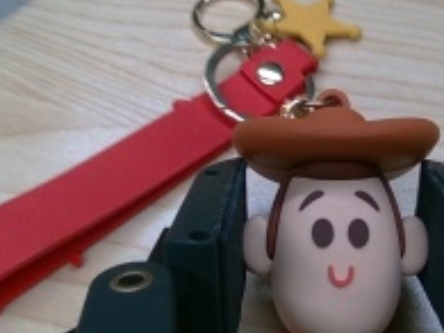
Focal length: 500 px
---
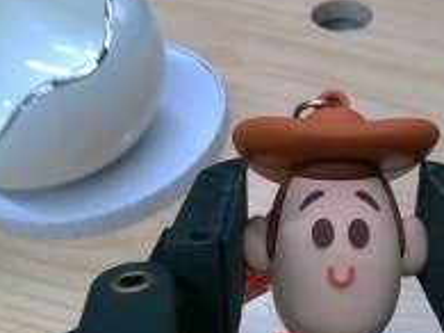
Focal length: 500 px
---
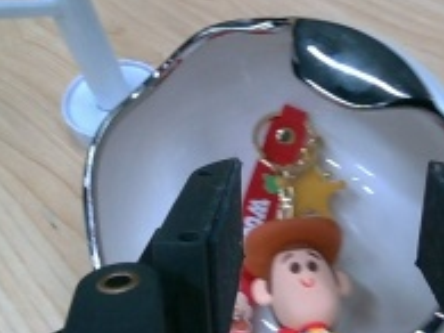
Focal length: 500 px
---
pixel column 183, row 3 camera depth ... 35.3 centimetres
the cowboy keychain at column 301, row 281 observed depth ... 16.7 centimetres
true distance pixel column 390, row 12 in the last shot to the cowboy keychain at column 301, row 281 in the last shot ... 22.2 centimetres
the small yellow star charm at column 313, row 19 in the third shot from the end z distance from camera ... 14.8 centimetres
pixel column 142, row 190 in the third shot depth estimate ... 19.6 centimetres
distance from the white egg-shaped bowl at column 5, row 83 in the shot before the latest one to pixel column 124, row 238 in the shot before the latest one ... 12.4 centimetres
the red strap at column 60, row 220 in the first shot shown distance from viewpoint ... 11.6 centimetres
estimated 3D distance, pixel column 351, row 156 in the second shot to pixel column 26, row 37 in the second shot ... 28.0 centimetres
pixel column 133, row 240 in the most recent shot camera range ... 18.7 centimetres
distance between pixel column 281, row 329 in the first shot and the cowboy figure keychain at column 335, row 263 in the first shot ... 3.8 centimetres
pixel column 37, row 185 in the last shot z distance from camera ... 28.6 centimetres
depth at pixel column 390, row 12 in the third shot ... 31.7 centimetres
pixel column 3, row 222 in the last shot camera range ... 27.6 centimetres
